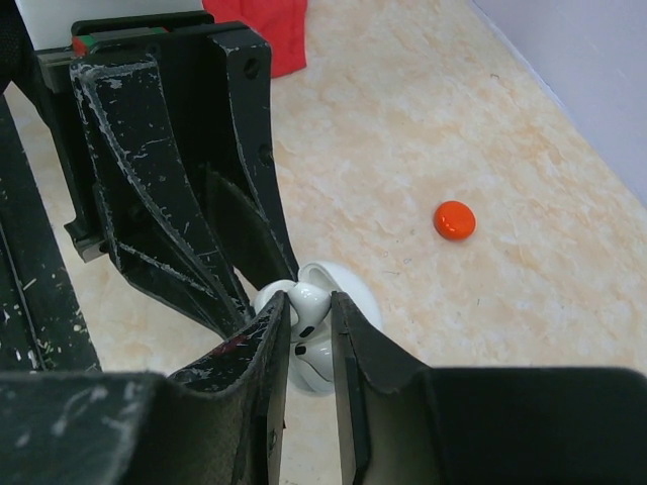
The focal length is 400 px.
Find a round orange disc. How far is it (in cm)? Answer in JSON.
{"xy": [455, 221], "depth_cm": 45.3}
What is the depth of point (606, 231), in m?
0.528
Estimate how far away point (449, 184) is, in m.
0.500
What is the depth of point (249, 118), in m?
0.150
